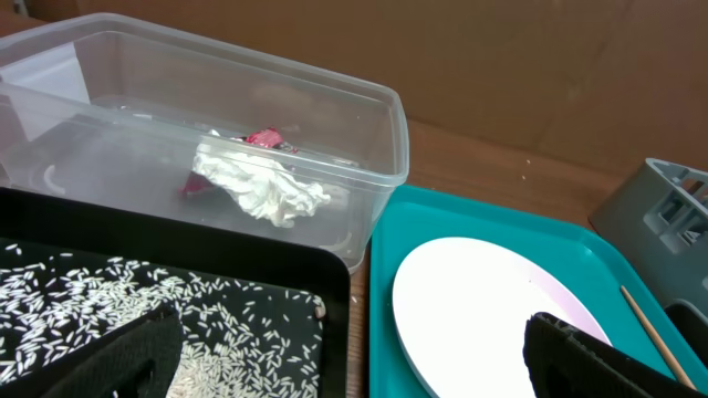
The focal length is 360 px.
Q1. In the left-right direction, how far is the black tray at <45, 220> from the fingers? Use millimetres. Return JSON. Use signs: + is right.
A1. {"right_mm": -215}

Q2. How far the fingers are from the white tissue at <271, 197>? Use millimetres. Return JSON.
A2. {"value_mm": 192}

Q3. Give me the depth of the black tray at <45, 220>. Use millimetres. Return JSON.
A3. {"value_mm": 247}

